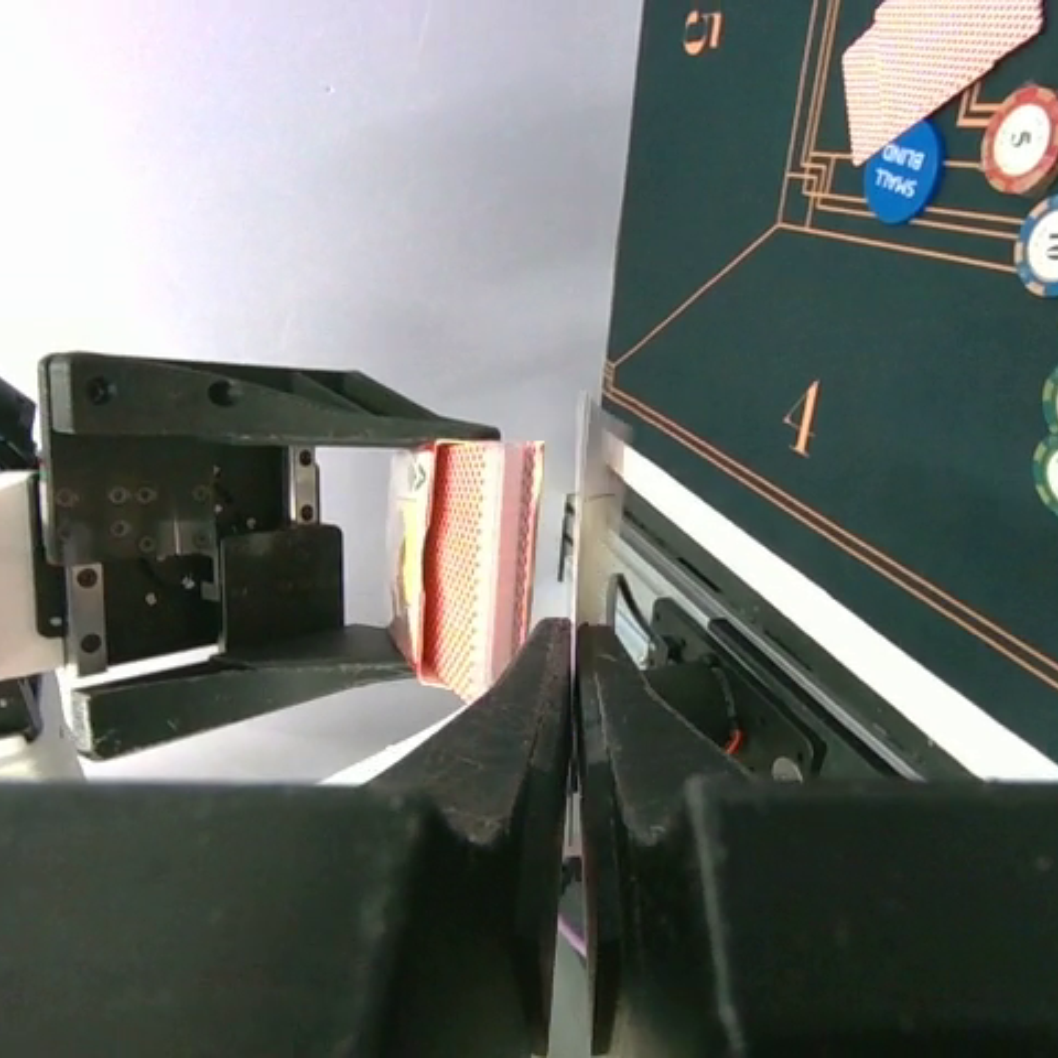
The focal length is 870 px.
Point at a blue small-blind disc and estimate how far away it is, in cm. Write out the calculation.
Pixel: (904, 168)
Edges: (869, 204), (942, 151)
Size in pixels = √((942 − 869)² + (204 − 151)²) = 90 px
Real size ≈ 4.4 cm
Depth = focal length × real size ÷ size in pixels = 870 × 4.4 ÷ 90 = 42.5 cm
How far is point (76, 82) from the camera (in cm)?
56.1
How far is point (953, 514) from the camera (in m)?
0.408
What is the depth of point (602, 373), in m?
0.749
